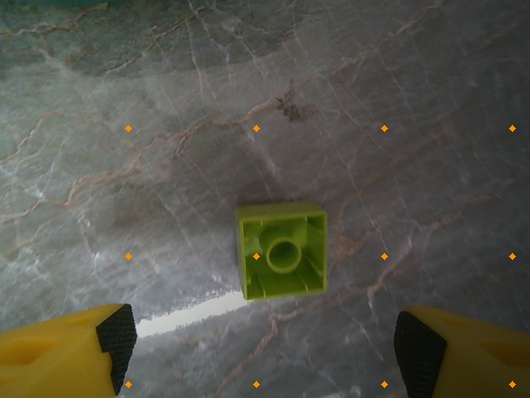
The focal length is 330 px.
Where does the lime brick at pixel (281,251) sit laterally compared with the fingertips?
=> Right by 0.6 centimetres
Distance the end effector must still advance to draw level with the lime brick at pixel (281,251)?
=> 3.5 centimetres
